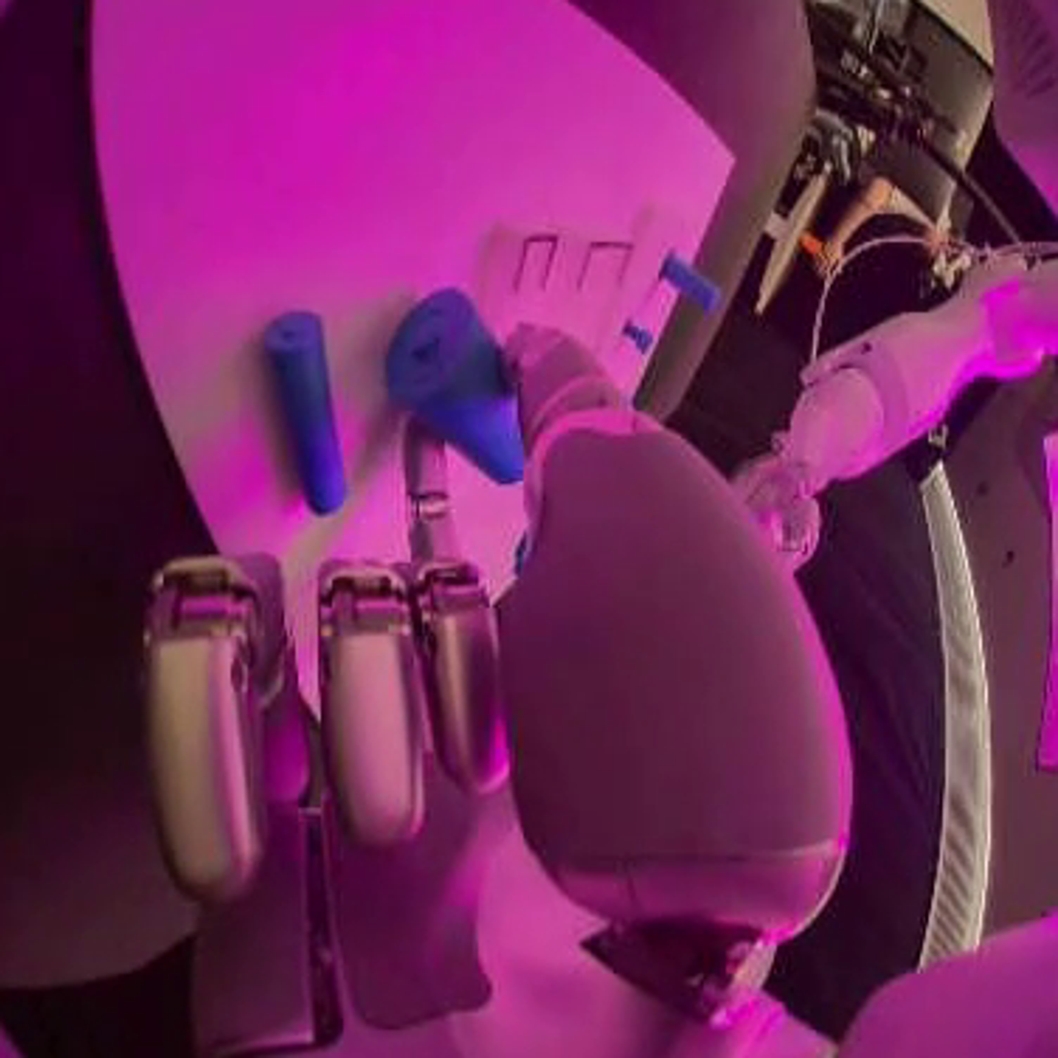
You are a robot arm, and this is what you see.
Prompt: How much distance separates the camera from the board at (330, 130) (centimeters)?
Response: Around 6.2 cm.

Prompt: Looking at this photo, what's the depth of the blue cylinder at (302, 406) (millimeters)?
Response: Around 84 mm.

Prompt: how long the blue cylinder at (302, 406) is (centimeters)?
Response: Around 5.0 cm.

